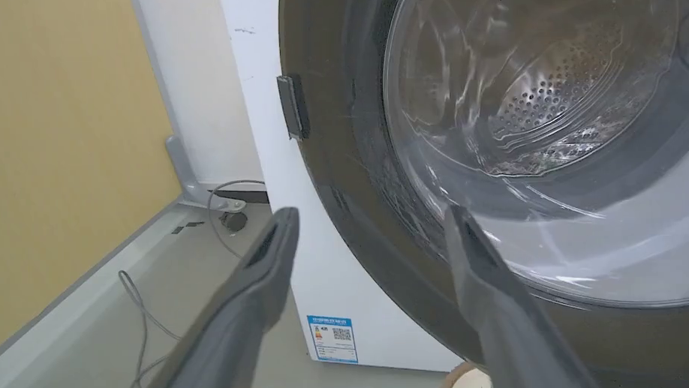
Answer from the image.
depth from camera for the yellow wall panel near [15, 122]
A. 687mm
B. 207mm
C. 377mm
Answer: A.
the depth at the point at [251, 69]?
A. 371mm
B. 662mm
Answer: A.
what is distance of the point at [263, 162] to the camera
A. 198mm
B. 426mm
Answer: B.
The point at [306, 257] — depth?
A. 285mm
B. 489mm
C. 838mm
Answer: B.
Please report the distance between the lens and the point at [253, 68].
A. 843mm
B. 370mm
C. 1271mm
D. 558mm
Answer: B.
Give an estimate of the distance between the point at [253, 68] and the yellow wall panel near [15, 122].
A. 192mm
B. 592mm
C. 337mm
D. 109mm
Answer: B.
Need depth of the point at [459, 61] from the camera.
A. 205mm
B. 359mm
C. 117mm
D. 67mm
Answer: B.
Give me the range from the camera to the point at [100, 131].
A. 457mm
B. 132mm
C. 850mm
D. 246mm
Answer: C.
